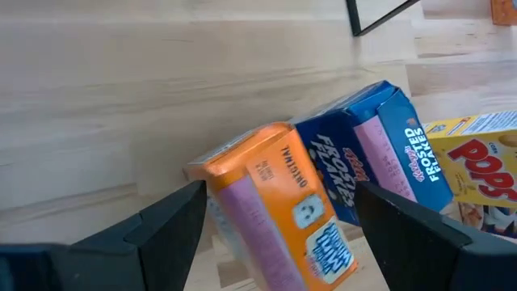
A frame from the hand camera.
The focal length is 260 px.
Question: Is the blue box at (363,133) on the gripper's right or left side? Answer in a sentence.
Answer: For alignment with the blue box at (363,133), the direction of travel is right.

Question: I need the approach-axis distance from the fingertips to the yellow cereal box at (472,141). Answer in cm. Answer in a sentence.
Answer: To be level with the yellow cereal box at (472,141), the gripper must still advance 10.7 centimetres.

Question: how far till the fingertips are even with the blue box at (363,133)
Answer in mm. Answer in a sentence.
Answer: Along where the gripper points, the separation between its tips and the blue box at (363,133) is 20 millimetres.

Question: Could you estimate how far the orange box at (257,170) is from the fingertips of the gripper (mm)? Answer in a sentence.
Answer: From the end effector fingertips to the orange box at (257,170) it is 16 millimetres.

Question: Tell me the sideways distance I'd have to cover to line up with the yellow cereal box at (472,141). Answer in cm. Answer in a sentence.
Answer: Centering the tool tip on the yellow cereal box at (472,141) calls for a sideways translation of 16.5 centimetres to the right.

